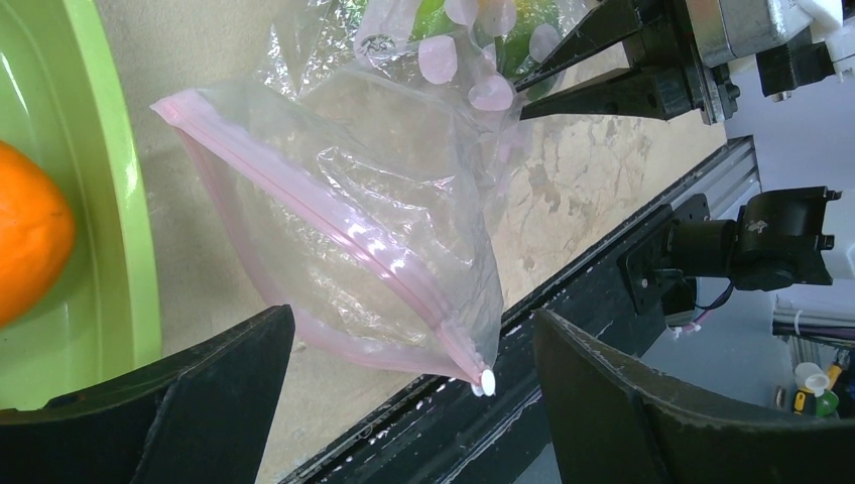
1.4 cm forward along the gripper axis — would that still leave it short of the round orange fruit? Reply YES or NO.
YES.
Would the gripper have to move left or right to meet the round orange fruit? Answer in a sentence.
To line up with the round orange fruit, the gripper must shift left.
